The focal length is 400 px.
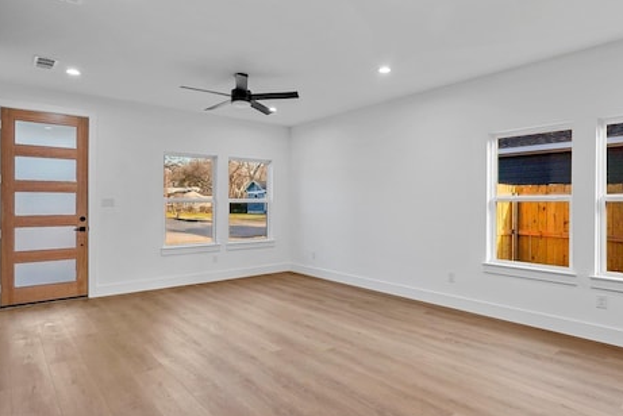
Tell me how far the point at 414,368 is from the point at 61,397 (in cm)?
252

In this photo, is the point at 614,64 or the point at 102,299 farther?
the point at 102,299

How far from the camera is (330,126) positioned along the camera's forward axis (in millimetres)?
6861

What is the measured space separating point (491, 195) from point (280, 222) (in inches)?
162

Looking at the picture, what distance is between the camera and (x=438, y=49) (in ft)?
12.5

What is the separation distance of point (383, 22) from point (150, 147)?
429 cm

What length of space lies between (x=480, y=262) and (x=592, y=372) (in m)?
1.77

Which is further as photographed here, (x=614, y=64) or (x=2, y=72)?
(x=2, y=72)

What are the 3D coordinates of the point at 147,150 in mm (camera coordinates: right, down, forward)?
(-2446, -873, 6254)

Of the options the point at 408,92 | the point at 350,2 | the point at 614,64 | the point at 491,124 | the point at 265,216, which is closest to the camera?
the point at 350,2

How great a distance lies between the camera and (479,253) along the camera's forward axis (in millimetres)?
4691

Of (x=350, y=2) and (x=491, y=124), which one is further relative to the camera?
(x=491, y=124)

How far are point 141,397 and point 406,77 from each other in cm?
411

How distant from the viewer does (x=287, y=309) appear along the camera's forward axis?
4999mm

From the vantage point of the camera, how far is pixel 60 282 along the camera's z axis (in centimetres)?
564

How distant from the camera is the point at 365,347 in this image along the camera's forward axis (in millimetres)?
3678

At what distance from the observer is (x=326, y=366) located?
3276 mm

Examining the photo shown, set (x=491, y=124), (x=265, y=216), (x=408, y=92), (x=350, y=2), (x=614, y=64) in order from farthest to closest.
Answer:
1. (x=265, y=216)
2. (x=408, y=92)
3. (x=491, y=124)
4. (x=614, y=64)
5. (x=350, y=2)

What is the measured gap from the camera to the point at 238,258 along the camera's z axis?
7.18 m

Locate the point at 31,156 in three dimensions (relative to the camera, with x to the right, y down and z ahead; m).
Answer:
(-3.59, -0.68, 5.45)

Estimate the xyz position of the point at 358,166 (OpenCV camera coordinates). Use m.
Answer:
(0.76, -0.66, 6.35)

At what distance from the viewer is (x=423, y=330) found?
4146mm

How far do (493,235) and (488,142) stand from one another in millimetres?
1103
